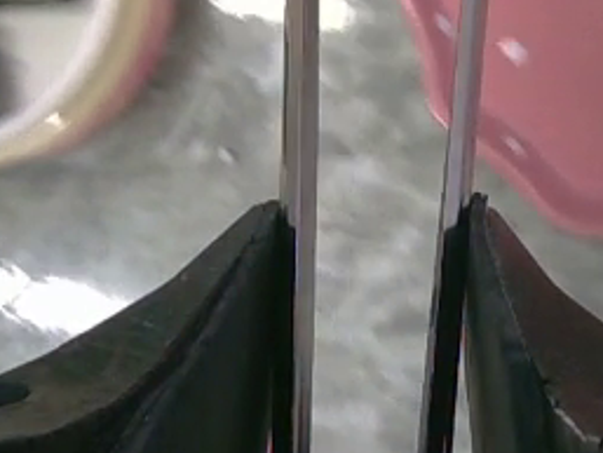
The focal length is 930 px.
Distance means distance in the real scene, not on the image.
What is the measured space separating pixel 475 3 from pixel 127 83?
11.2 cm

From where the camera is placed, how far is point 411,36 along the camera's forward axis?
11.90 inches

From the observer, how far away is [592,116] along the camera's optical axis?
11.36 inches

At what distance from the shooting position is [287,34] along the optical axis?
291 millimetres

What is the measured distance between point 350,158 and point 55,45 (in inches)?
4.02

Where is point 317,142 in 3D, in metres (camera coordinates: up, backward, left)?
(0.028, -0.306, -0.006)

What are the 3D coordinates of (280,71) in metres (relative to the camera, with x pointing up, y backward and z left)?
(0.052, -0.309, 0.007)

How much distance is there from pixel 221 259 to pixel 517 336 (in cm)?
4.1

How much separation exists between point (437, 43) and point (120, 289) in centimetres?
13.6

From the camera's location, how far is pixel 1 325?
332 mm

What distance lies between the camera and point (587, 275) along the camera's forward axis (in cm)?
30.4

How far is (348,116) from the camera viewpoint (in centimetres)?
30.8

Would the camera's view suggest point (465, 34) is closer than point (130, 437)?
No

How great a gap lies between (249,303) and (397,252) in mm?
211

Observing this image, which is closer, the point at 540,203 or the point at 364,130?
the point at 540,203

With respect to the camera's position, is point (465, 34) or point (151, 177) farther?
point (151, 177)

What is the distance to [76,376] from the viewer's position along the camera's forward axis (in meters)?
0.09

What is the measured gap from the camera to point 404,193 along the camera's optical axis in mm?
309

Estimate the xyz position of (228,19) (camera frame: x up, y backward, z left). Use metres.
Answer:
(0.070, -0.310, 0.024)

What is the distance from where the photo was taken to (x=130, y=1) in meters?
0.27

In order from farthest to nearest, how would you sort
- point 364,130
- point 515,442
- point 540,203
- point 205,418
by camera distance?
1. point 364,130
2. point 540,203
3. point 205,418
4. point 515,442

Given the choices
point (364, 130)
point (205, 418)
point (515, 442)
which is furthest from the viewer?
point (364, 130)
